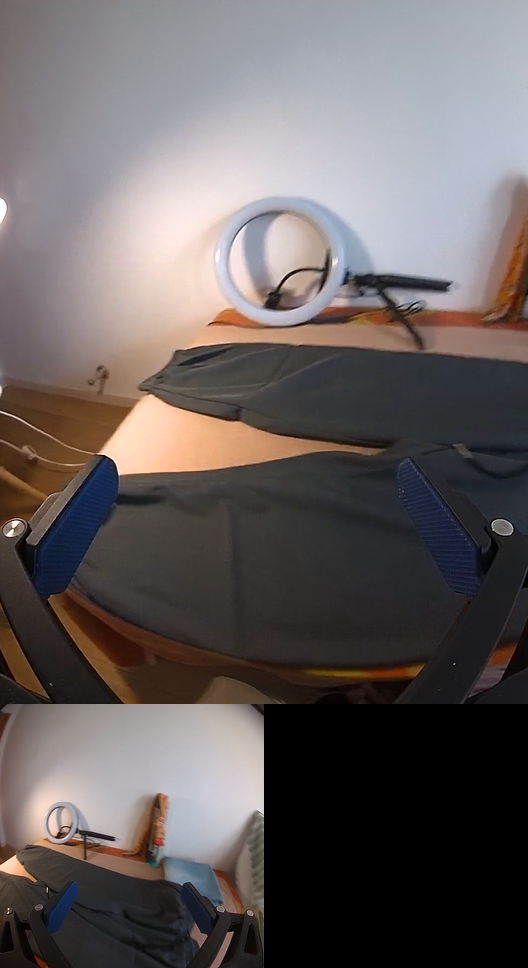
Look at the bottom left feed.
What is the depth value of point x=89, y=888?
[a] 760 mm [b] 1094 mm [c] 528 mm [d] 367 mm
d

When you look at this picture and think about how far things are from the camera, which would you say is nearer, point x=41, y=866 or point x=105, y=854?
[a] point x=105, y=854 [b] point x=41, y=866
b

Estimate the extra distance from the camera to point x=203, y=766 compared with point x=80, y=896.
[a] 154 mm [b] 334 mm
a

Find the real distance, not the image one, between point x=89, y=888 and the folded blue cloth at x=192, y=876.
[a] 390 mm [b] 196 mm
a

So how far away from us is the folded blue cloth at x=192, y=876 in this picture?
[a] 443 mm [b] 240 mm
a

